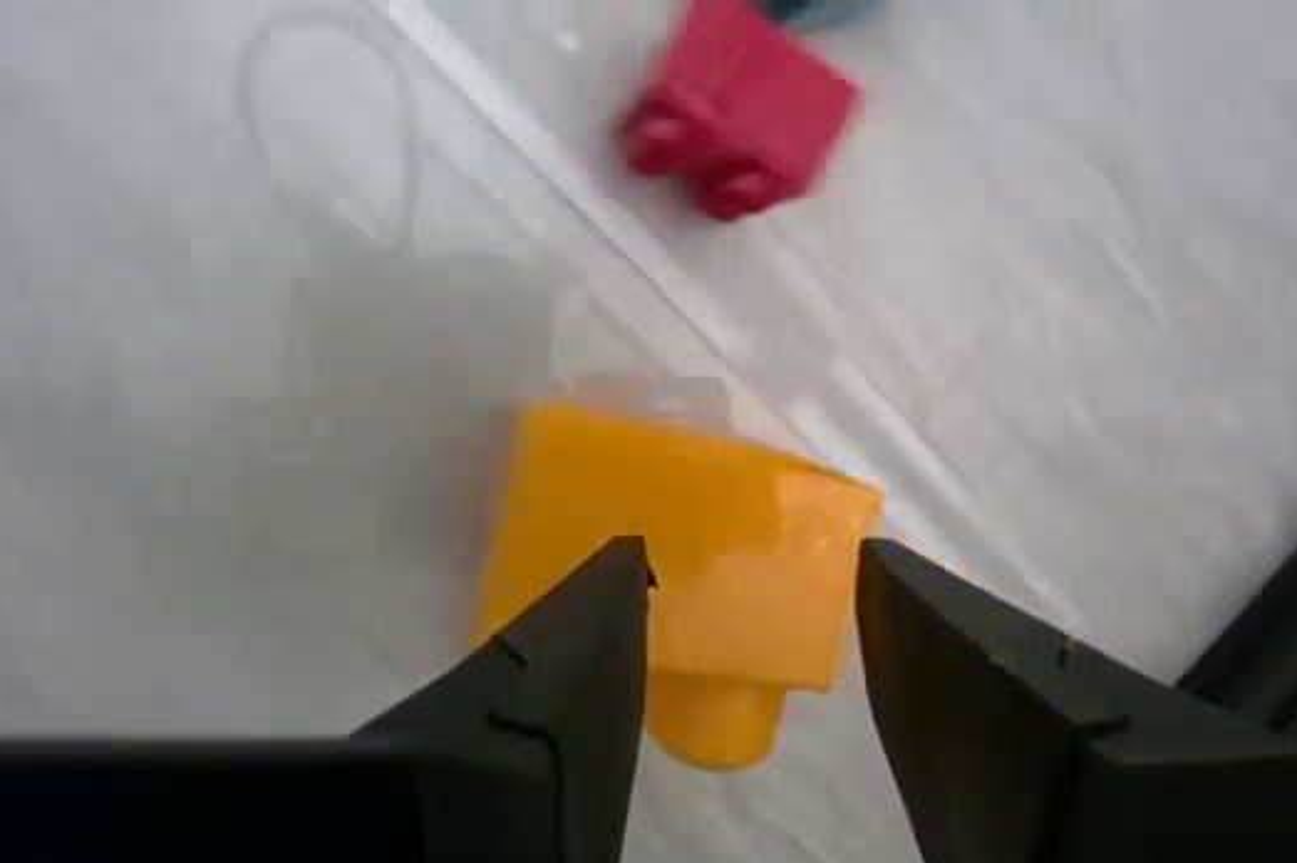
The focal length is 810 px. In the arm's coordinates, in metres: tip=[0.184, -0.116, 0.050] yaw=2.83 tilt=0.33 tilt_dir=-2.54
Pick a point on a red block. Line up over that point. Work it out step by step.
Red block: at (740, 105)
Going straight down, the gripper lands at: (701, 544)
Offset right in the picture ≈ 0.008 m
Offset up in the picture ≈ 0.071 m
Picture right, in the arm's axes = (cos(yaw), sin(yaw)) = (cos(2.83), sin(2.83)) = (-0.952, 0.307)
Picture up, in the arm's axes = (-sin(yaw), cos(yaw)) = (-0.307, -0.952)
Move = offset right * picture right + offset up * picture up = 0.008 * (-0.952, 0.307) + 0.071 * (-0.307, -0.952) = (-0.029, -0.065) m
Goal = tip + move = (0.184, -0.116) + (-0.029, -0.065) = (0.155, -0.181) m
Length of the move = sqrt((-0.029)^2 + (-0.065)^2) = 0.071 m
Lined up before the move (within 0.02 m)? 0.071 >= 0.02, so no
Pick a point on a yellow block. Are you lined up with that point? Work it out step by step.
Yellow block: at (693, 584)
Going straight down, the gripper lands at: (701, 544)
Offset right in the picture ≈ -0.001 m
Offset up in the picture ≈ -0.007 m
Picture right, in the arm's axes = (cos(yaw), sin(yaw)) = (cos(2.83), sin(2.83)) = (-0.952, 0.307)
Picture up, in the arm's axes = (-sin(yaw), cos(yaw)) = (-0.307, -0.952)
Move = offset right * picture right + offset up * picture up = -0.001 * (-0.952, 0.307) + (-0.007) * (-0.307, -0.952) = (0.003, 0.006) m
Goal = tip + move = (0.184, -0.116) + (0.003, 0.006) = (0.187, -0.110) m
Length of the move = sqrt(0.003^2 + 0.006^2) = 0.007 m
Lined up (within 0.02 m)? 0.007 < 0.02, so yes
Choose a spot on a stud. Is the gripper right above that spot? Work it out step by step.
Stud: at (717, 720)
Going straight down, the gripper lands at: (701, 544)
Offset right in the picture ≈ 0.004 m
Offset up in the picture ≈ -0.031 m
Picture right, in the arm's axes = (cos(yaw), sin(yaw)) = (cos(2.83), sin(2.83)) = (-0.952, 0.307)
Picture up, in the arm's axes = (-sin(yaw), cos(yaw)) = (-0.307, -0.952)
Move = offset right * picture right + offset up * picture up = 0.004 * (-0.952, 0.307) + (-0.031) * (-0.307, -0.952) = (0.006, 0.031) m
Goal = tip + move = (0.184, -0.116) + (0.006, 0.031) = (0.190, -0.085) m
Length of the move = sqrt(0.006^2 + 0.031^2) = 0.032 m
Lined up (within 0.02 m)? 0.032 >= 0.02, so no
